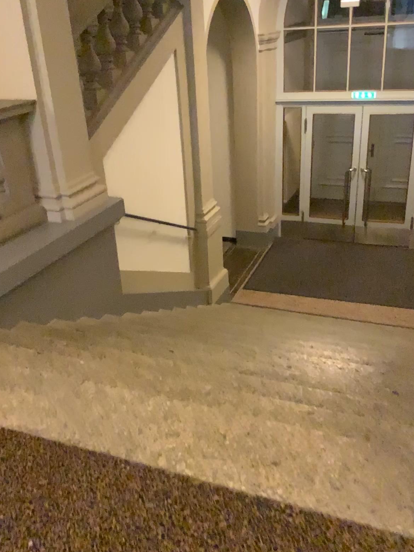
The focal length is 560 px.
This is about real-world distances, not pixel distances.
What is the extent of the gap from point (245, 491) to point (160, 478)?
28 cm

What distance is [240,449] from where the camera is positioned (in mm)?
1958

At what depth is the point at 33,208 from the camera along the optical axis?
4159 millimetres

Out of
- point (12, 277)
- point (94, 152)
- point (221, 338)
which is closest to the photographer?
point (12, 277)

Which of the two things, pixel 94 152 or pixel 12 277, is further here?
pixel 94 152

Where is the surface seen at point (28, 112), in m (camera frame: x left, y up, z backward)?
(1.24, 1.13, -3.88)

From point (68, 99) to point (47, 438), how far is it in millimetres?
2920

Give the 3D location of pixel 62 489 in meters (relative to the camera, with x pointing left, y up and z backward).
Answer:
(0.47, -0.69, -1.82)

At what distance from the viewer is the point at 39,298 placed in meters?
3.97

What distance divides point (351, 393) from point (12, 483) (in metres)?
1.62

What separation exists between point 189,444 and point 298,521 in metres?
0.48

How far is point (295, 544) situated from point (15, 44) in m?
3.60

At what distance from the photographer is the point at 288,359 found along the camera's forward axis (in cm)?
348

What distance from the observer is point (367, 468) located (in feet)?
6.11

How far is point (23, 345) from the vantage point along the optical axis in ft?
9.20

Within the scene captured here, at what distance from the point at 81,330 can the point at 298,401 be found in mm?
1785

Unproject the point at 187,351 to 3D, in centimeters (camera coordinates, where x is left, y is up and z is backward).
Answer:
(12, -45, -339)

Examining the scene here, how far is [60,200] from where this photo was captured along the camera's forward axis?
4308 mm

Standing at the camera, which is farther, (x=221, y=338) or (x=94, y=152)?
(x=94, y=152)

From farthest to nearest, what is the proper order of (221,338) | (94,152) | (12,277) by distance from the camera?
(94,152) → (221,338) → (12,277)

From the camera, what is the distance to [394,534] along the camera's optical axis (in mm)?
1625

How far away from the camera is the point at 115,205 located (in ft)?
14.7
